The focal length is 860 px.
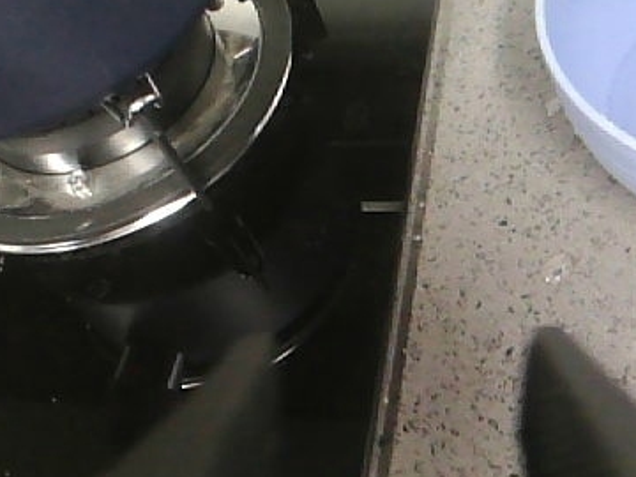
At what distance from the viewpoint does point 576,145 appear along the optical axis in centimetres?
32.4

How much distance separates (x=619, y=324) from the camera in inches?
11.16

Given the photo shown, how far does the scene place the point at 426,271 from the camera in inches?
12.39

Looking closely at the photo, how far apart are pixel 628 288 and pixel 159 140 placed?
176mm

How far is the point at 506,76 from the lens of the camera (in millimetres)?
351

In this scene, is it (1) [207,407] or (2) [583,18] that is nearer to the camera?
(1) [207,407]

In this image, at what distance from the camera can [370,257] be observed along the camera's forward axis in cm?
32.0

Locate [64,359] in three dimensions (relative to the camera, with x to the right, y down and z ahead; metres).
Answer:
(-0.091, 0.043, 0.333)

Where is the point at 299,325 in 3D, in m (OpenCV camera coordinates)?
(-0.006, 0.031, 0.313)

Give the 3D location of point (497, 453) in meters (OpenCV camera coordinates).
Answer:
(0.056, 0.067, 0.274)

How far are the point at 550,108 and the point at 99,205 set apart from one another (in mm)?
183

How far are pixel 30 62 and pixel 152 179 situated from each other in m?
0.084

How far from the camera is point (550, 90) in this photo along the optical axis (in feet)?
1.118

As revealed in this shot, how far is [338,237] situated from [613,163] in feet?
0.369

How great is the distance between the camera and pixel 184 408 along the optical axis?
0.095m

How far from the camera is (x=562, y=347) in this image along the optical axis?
10.7 centimetres

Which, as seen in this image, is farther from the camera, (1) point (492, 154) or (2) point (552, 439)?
(1) point (492, 154)

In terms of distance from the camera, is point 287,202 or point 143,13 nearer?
point 143,13

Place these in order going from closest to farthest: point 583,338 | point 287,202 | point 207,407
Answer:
point 207,407
point 583,338
point 287,202

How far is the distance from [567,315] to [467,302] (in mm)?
35

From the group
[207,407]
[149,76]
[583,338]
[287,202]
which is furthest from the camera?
[287,202]

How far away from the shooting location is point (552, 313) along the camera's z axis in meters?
0.292

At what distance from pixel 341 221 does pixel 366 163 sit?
28mm
